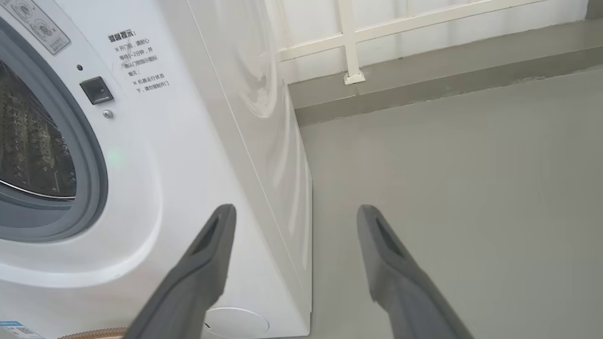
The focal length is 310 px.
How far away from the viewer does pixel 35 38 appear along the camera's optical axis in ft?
0.76

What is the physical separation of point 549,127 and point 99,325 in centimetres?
105.3

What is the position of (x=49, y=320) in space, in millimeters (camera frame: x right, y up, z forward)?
(-434, -262, 493)

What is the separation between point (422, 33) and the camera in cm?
103.8

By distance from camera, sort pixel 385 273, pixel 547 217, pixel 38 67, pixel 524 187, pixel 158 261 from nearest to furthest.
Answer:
pixel 385 273 → pixel 38 67 → pixel 158 261 → pixel 547 217 → pixel 524 187

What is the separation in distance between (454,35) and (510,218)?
72.0cm

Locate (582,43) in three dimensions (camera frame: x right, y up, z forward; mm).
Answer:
(843, 377, 909)

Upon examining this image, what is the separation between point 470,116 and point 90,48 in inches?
36.05

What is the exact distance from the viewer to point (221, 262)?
83 millimetres

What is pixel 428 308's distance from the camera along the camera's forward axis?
66mm

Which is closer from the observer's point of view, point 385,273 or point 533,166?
point 385,273

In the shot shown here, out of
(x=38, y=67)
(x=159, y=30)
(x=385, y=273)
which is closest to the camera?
(x=385, y=273)

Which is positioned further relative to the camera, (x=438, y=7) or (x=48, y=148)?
(x=438, y=7)

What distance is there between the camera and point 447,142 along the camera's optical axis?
2.682 ft

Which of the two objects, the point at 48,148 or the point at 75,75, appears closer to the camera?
the point at 75,75

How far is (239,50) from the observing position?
14.02 inches

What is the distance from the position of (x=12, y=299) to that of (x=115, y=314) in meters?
0.17

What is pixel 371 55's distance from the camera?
1084 millimetres

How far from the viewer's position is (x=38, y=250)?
0.41 metres

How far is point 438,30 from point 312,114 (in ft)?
1.68

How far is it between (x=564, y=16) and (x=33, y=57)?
140.4 centimetres

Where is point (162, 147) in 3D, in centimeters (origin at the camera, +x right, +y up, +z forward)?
(-12.7, 2.0, 27.1)

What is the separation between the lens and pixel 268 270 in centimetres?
37.8
